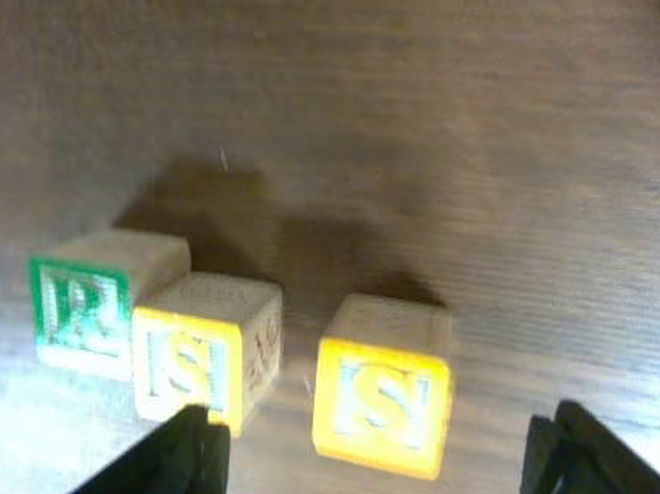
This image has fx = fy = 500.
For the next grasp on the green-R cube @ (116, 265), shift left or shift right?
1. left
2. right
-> 1
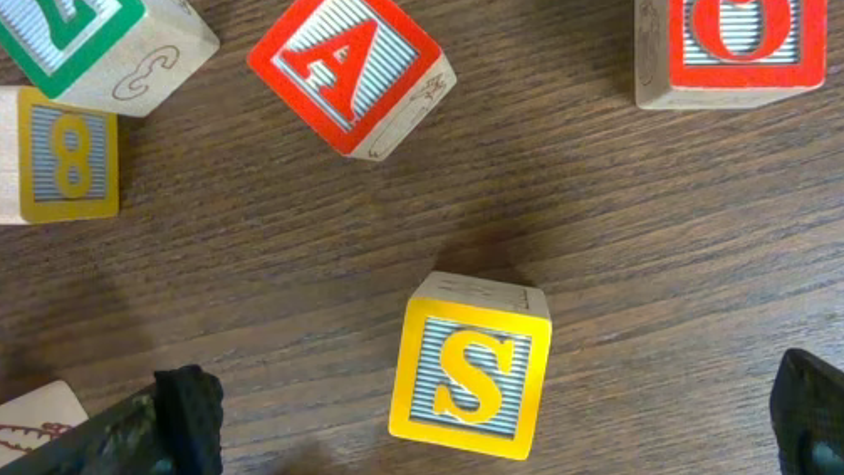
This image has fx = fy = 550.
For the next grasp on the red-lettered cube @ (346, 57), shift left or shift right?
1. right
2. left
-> 2
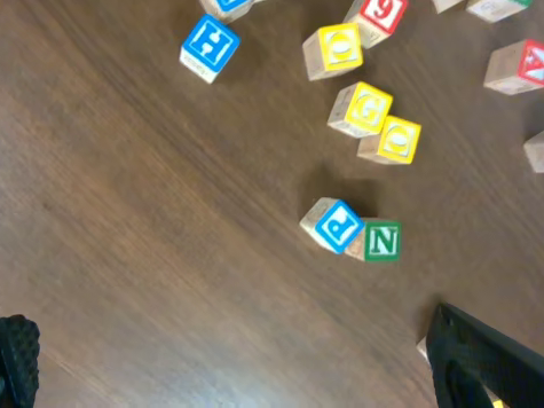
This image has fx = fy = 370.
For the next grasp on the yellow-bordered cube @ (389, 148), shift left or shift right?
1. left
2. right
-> 2
